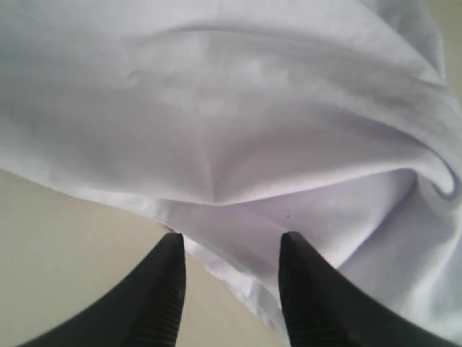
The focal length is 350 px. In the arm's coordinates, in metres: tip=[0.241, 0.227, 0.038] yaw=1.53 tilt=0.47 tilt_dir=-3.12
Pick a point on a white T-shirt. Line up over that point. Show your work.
White T-shirt: at (239, 129)
Spot straight below the gripper: (234, 239)
Error right in the picture ≈ 0.002 m
Error up in the picture ≈ 0.058 m
Picture right, in the arm's axes = (cos(yaw), sin(yaw)) = (cos(1.53), sin(1.53)) = (0.041, 0.999)
Picture up, in the arm's axes = (-sin(yaw), cos(yaw)) = (-0.999, 0.041)
Move = error right × picture right + error up × picture up = 0.002 × (0.041, 0.999) + 0.058 × (-0.999, 0.041) = (-0.058, 0.004) m
New position = tip + move = (0.241, 0.227) + (-0.058, 0.004) = (0.183, 0.231) m
Length of the move = √((-0.058)² + 0.004²) = 0.058 m
Already lined up (within 0.02 m)? 0.058 ≥ 0.02, so no
